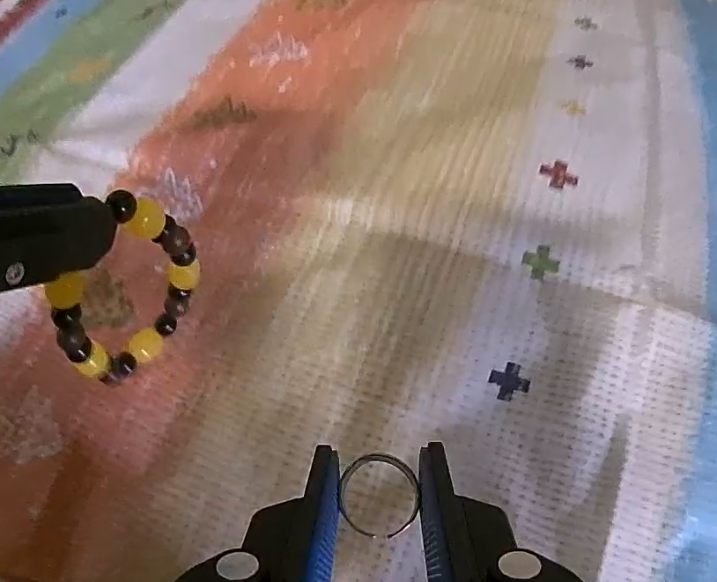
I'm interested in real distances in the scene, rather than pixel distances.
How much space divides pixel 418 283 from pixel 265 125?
0.423 feet

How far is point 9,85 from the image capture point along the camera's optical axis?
34.8 cm

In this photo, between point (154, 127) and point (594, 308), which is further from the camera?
point (154, 127)

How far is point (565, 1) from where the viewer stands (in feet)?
1.104

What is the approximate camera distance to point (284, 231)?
243 mm

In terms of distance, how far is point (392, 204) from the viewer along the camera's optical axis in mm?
244

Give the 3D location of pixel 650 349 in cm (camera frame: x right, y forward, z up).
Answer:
(11.8, 19.6, -2.2)

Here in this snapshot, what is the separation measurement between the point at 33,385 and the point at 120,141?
154mm

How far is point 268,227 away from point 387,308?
7.0 centimetres

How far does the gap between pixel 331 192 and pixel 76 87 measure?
229mm

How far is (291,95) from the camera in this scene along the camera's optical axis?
29.2 centimetres

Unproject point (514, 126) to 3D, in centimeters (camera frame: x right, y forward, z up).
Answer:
(8.0, 26.5, 8.7)

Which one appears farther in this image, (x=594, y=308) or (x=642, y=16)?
(x=642, y=16)

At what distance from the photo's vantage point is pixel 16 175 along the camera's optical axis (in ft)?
0.929

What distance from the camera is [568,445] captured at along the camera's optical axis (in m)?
0.181

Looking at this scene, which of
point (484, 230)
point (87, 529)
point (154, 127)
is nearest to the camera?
point (87, 529)

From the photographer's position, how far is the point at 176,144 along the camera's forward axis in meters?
0.282
